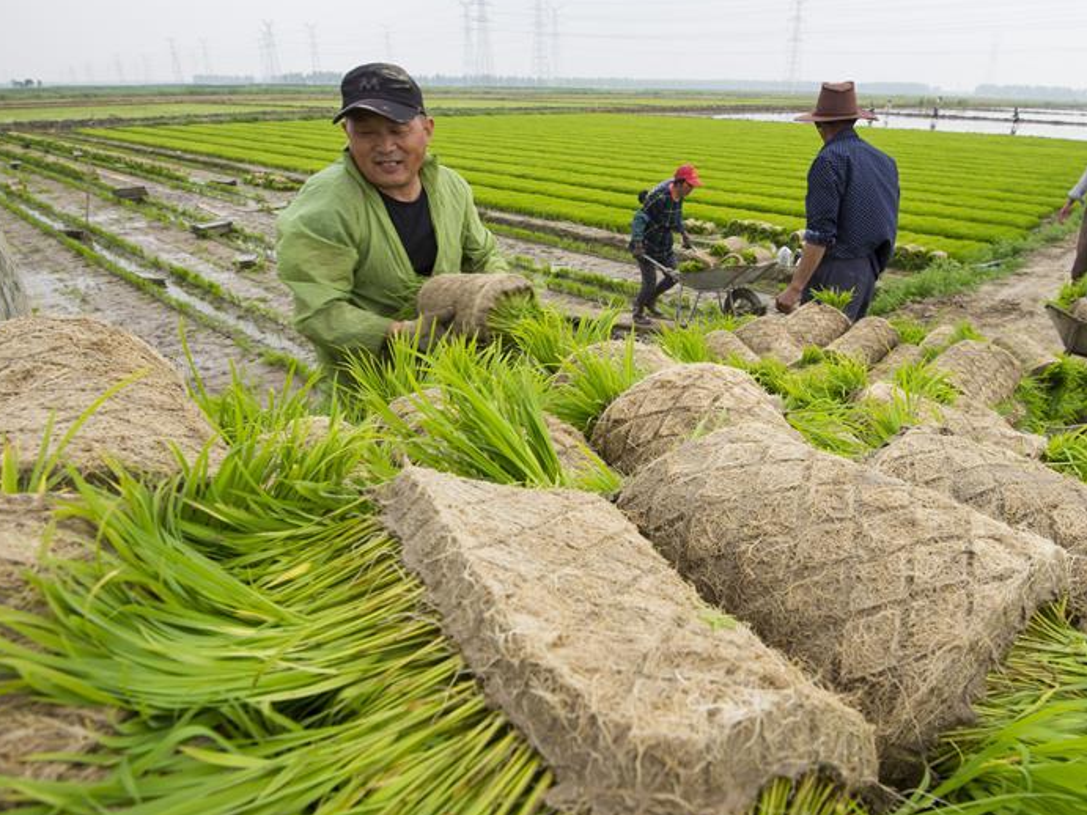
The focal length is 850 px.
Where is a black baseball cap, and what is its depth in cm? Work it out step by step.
Position in the image: (381, 93)
Edges: (342, 88), (423, 101)
Apparent size = sqrt((423 - 342)**2 + (101 - 88)**2) = 82 px
Actual size ~ 23.2 cm
Distance from the camera = focal length * actual size / apparent size = 850 * 23.2 / 82 = 240.5 cm
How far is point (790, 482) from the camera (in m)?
1.690
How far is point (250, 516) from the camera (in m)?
1.557
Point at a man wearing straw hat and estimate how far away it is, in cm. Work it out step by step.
Position in the image: (843, 206)
Edges: (843, 310), (850, 81)
Apparent size = sqrt((850 - 843)**2 + (310 - 81)**2) = 229 px
Actual size ~ 104.4 cm
Distance from the camera = focal length * actual size / apparent size = 850 * 104.4 / 229 = 387.5 cm
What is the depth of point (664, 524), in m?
1.735
